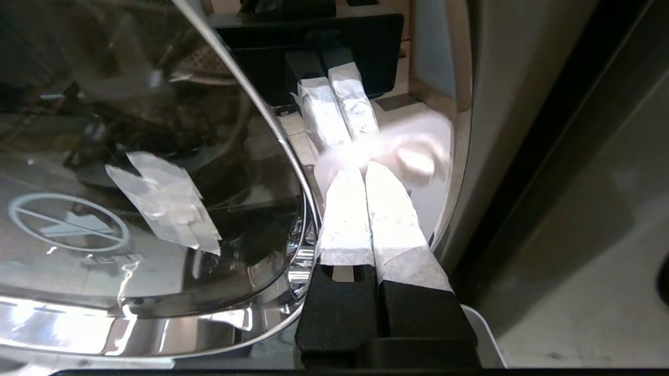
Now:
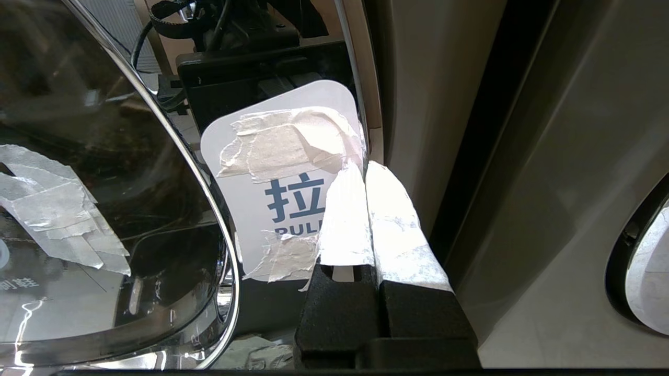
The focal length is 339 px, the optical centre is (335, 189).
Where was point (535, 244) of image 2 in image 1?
[589, 235]
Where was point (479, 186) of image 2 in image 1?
[538, 175]
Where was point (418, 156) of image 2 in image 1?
[484, 148]
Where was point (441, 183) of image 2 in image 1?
[500, 171]
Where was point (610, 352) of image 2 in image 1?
[647, 338]
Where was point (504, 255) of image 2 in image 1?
[554, 242]
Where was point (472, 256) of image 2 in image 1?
[520, 240]
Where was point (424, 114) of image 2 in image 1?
[498, 110]
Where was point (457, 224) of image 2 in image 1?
[508, 210]
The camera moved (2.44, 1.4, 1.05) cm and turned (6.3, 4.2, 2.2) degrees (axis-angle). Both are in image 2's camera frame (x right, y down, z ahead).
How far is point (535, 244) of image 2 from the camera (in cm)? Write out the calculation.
Match in image 1: (589, 235)
Lens distortion: small
Without the rotation = (589, 235) rotated by (-6.3, -4.2, -2.2) degrees = (559, 261)
Parallax in x = 559 - 535 = 24 px
Pixels from centre = 559 - 335 = 224 px
Depth = (focal length · move right - pixels from centre · move ahead) / parallax = (339 · 2.44 - 224 · 1.05) / 24 = (827.16 - 235.2) / 24 = 591.96 / 24 = 24.7 cm
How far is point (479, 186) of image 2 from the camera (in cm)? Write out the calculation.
Match in image 1: (538, 175)
Lens distortion: small
Without the rotation = (538, 175) rotated by (-6.3, -4.2, -2.2) degrees = (506, 205)
Parallax in x = 506 - 479 = 27 px
Pixels from centre = 506 - 335 = 171 px
Depth = (focal length · move right - pixels from centre · move ahead) / parallax = (339 · 2.44 - 171 · 1.05) / 27 = (827.16 - 179.55) / 27 = 647.61 / 27 = 24.0 cm
